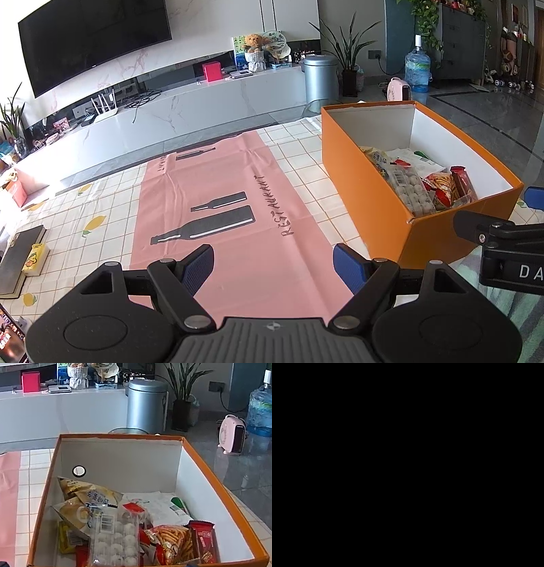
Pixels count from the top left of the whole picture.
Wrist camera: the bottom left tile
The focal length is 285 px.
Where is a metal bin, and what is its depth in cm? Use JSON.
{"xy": [145, 405], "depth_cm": 164.0}
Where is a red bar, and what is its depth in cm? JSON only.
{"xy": [206, 543], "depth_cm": 31.2}
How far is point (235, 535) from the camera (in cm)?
27.3
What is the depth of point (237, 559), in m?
0.264
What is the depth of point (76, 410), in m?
1.759
